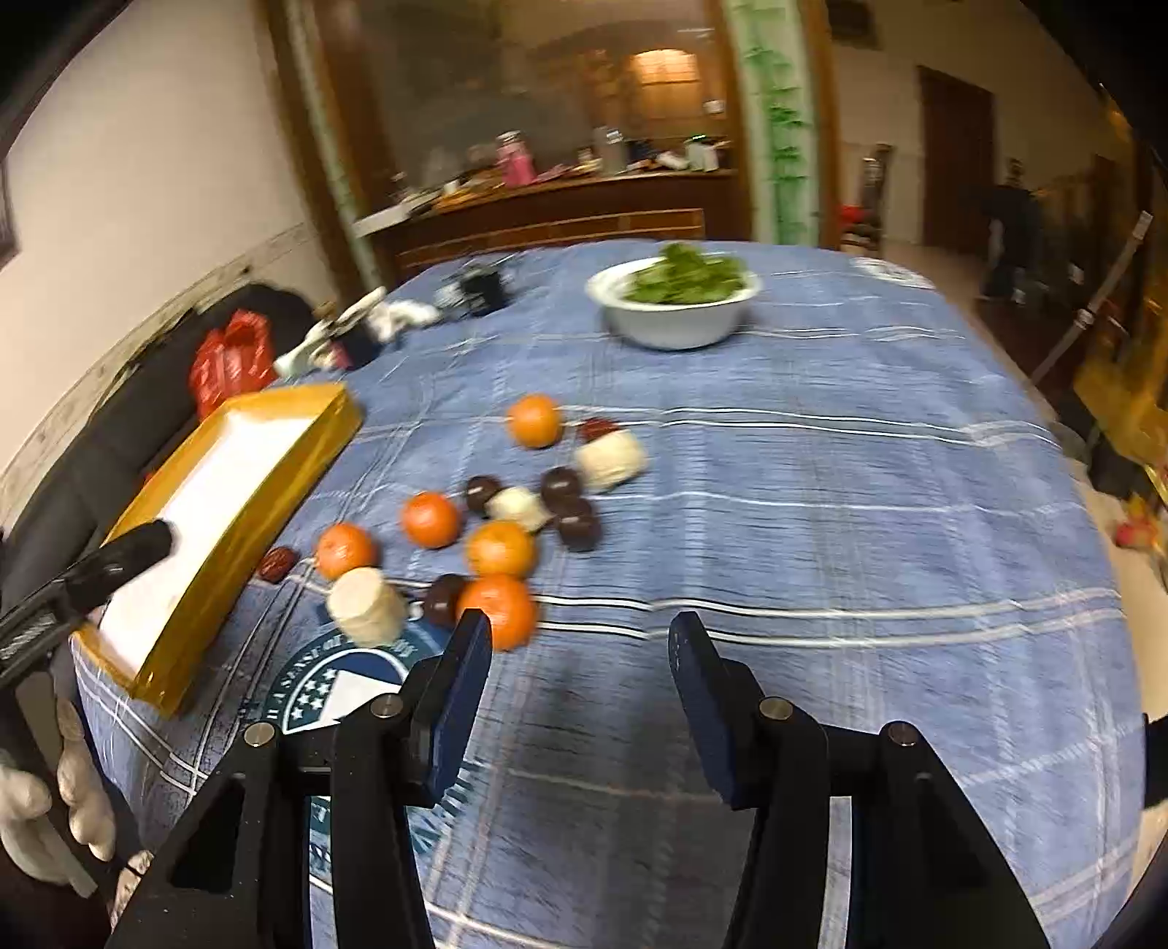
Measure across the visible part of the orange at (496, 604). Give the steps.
Actual size ≈ 3.7 cm
Edges: (472, 581), (530, 636)
Apparent size = √((530 - 472)² + (636 - 581)²) = 80 px
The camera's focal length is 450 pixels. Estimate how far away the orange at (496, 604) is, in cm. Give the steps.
Depth = focal length × actual size / apparent size = 450 × 3.7 / 80 = 20.8 cm
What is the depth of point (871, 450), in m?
0.246
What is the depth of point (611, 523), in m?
0.244
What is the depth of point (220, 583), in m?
0.229
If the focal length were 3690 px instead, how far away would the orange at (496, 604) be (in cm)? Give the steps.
Depth = focal length × actual size / apparent size = 3690 × 3.7 / 80 = 170.7 cm
